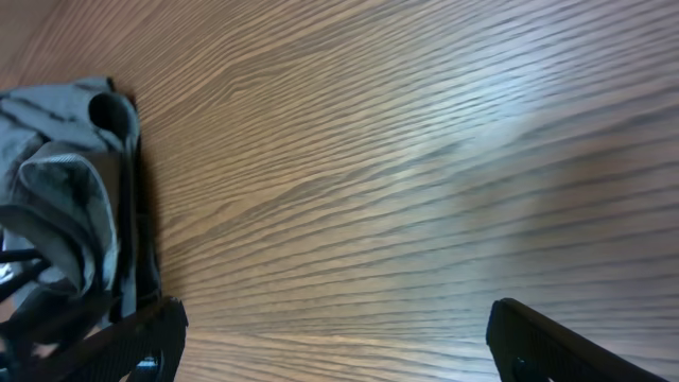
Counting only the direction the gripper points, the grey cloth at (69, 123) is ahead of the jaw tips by 26.5 cm.
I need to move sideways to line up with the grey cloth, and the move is 27.0 cm to the left.
